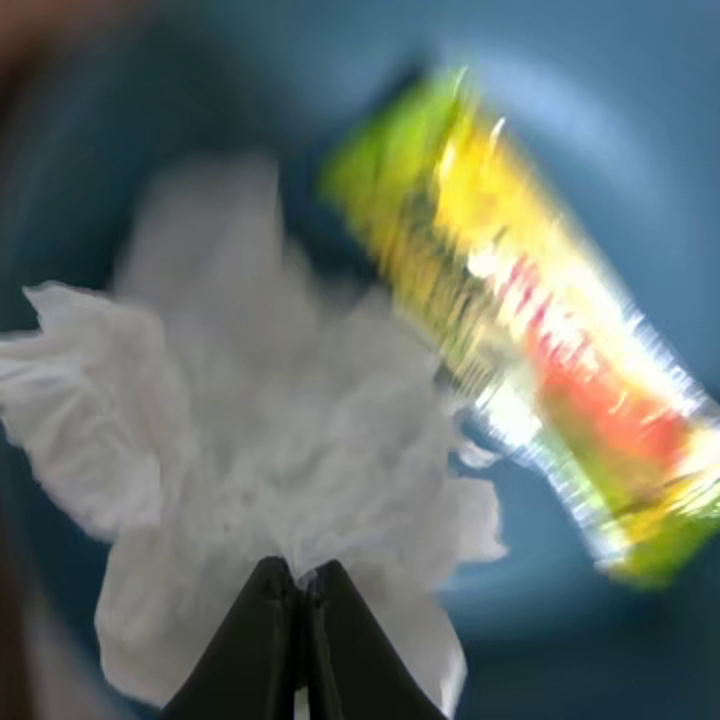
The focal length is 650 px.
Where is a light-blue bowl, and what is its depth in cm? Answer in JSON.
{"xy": [717, 141], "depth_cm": 16.5}
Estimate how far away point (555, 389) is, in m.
0.16
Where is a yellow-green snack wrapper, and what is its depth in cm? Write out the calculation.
Position in the image: (593, 407)
Opposite edges: (360, 130), (717, 527)
Size in the image = √((717 - 360)² + (527 - 130)²) = 534 px
Real size ≈ 13.8 cm
Depth = focal length · real size / size in the image = 650 · 13.8 / 534 = 16.8 cm
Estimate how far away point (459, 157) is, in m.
0.16
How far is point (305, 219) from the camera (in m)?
0.16
